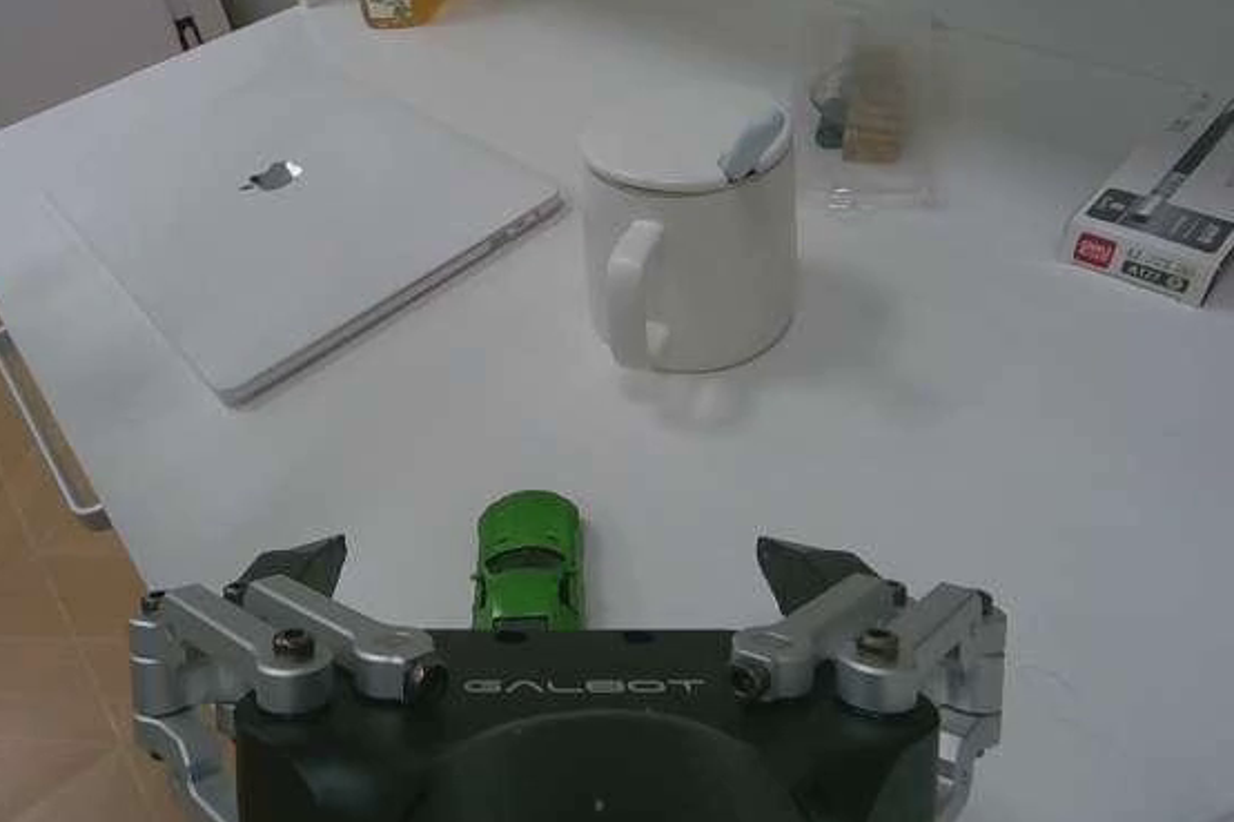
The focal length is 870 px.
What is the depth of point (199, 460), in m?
0.388
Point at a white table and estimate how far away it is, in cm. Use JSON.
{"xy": [967, 460], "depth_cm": 32.7}
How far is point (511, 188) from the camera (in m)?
0.489
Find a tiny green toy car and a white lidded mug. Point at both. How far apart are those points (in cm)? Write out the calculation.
Tiny green toy car: pixel (526, 564), depth ≈ 29.9 cm
White lidded mug: pixel (689, 248), depth ≈ 33.6 cm
Gap across the image ≈ 13.0 cm
Depth gap = 33.6 - 29.9 = 3.7 cm
Straight-line distance = √(gap across the image² + depth gap²) = √(13.0² + 3.7²) = 13.5 cm
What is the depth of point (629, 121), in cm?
35.4
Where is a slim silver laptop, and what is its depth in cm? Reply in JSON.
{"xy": [304, 223], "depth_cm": 49.5}
